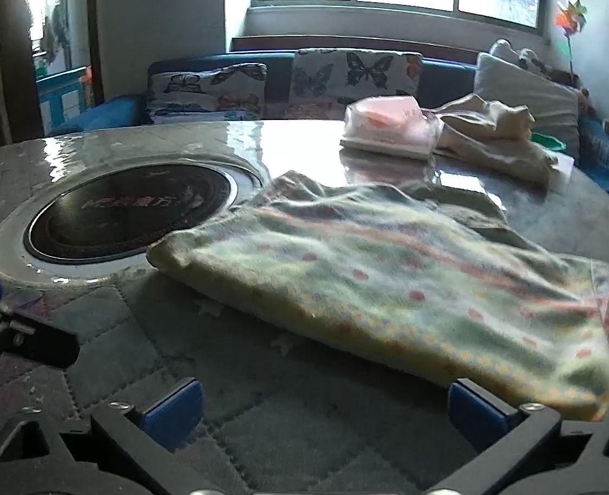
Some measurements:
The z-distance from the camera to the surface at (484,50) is 2312 mm.
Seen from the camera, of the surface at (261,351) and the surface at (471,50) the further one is the surface at (471,50).
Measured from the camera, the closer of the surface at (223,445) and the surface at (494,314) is the surface at (223,445).
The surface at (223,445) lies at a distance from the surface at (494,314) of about 161 mm.
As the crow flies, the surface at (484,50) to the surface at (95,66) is 2466 mm.
